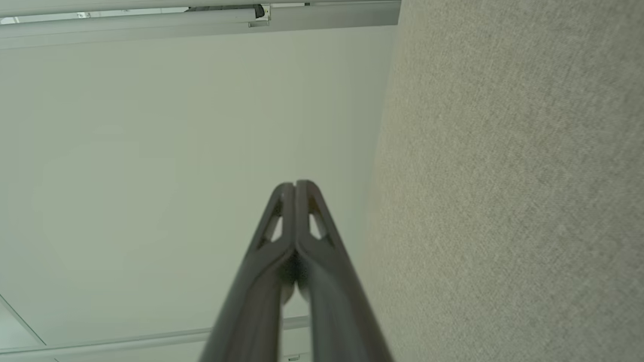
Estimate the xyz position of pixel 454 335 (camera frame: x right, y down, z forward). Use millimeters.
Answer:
(96, 113, 288)

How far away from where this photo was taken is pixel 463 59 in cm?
25.0

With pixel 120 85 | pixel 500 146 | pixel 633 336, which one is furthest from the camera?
pixel 120 85

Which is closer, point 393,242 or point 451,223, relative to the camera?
point 451,223

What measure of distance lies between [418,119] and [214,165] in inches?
22.72

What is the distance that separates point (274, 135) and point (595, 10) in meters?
0.664

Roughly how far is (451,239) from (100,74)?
0.651 metres

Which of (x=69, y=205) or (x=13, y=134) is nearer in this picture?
(x=13, y=134)

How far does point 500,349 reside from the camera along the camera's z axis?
0.235m

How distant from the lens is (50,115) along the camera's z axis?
2.146 feet

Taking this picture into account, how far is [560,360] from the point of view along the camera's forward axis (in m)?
0.191

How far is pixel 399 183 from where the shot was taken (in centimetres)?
37.6

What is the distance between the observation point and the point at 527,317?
0.692ft

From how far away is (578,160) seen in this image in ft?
0.559

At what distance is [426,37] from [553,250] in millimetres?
187

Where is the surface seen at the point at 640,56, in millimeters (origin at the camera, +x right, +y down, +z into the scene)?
(114, -45, 140)

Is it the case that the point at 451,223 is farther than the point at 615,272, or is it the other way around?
the point at 451,223

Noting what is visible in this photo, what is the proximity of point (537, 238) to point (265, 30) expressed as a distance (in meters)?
0.565

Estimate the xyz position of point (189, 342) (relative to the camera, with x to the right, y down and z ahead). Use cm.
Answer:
(-43.0, 52.2, 118.3)

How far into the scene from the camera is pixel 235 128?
29.65 inches

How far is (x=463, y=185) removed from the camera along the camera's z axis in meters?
0.259

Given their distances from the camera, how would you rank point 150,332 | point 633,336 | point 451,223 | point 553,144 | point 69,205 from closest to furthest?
point 633,336, point 553,144, point 451,223, point 69,205, point 150,332

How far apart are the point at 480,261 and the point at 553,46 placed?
13.3 centimetres
